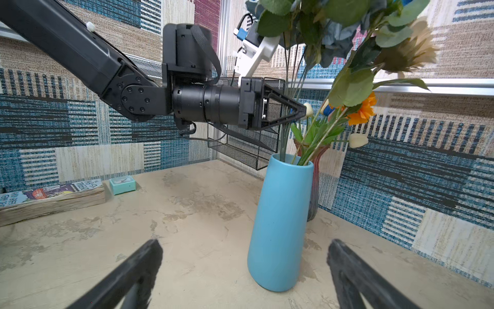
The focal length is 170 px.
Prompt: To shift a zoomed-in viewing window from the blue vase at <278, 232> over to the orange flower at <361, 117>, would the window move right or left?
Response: right

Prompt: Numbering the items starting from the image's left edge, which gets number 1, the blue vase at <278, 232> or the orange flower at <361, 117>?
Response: the blue vase

